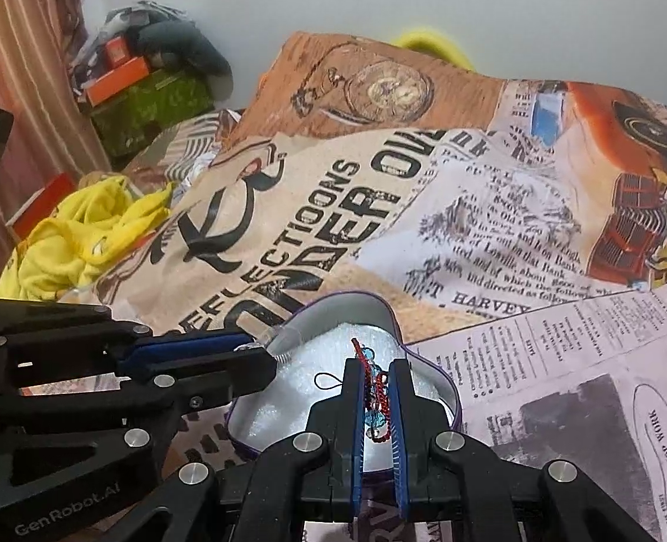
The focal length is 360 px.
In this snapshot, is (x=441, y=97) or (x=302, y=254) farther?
(x=441, y=97)

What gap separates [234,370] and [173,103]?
5.358ft

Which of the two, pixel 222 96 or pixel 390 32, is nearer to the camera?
pixel 390 32

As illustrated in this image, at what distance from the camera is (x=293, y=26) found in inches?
47.95

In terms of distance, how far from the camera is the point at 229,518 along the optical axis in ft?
0.204

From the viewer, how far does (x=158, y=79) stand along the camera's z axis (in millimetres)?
1276

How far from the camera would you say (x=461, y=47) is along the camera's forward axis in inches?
41.19

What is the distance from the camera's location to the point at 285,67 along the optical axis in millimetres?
565

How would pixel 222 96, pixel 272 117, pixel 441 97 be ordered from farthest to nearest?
pixel 222 96
pixel 272 117
pixel 441 97

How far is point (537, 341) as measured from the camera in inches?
6.79

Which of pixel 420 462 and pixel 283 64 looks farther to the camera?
pixel 283 64

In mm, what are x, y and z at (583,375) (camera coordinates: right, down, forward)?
(127, 54, 148)

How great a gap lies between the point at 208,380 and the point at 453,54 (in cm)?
131.9

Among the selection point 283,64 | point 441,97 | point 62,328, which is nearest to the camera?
point 62,328

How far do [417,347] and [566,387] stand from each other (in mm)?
84

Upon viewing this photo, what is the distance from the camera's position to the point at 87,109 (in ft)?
4.177

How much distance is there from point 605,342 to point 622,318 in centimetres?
2.6

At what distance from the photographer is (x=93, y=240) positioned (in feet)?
1.633

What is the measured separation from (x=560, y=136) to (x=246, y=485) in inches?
20.99

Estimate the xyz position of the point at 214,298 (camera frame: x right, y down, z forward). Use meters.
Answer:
(-0.080, 0.018, 0.236)

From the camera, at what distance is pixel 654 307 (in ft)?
0.542

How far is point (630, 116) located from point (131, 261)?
676 mm

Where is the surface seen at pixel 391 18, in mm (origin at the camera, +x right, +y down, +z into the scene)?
(183, -909, 1065)
